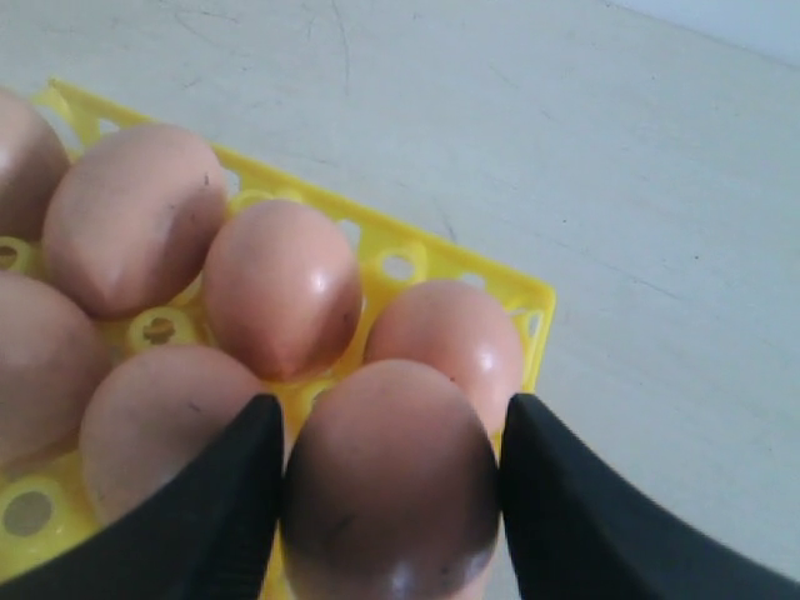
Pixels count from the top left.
### What direction, left or right, puts the gripper in line with the tray at (x=531, y=300)?
right

### What's the approach distance from the fingertips to the tray at (x=531, y=300)? Report lengths in cm.
9.6

### Tell me how far the end effector's fingertips are from the brown egg at (x=391, y=489). Report lengths in cm.
2.0

